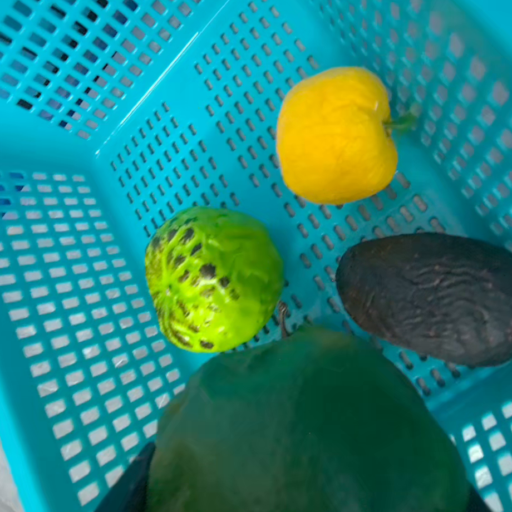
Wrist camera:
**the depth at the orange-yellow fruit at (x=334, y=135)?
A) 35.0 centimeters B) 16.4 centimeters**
B

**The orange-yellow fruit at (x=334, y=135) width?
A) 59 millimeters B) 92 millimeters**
A

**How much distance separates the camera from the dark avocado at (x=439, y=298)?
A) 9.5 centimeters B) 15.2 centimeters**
B

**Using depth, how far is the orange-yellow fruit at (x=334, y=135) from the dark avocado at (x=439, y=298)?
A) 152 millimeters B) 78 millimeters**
B

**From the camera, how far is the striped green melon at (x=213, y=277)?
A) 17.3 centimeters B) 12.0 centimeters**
A

